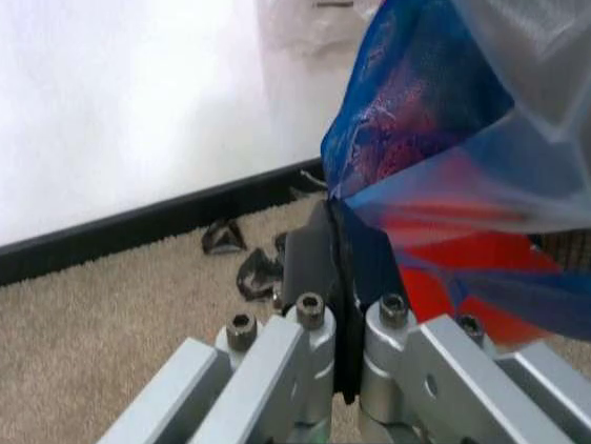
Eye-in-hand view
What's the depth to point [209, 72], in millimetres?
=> About 412 mm.
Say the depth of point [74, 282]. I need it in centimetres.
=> Close to 48.2 cm.
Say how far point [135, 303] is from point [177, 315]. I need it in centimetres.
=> Around 6.3 cm, point to point.
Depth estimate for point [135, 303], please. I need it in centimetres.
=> It's 46.1 cm away.
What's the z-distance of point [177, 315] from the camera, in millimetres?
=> I'd say 448 mm.
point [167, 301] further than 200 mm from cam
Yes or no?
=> Yes.
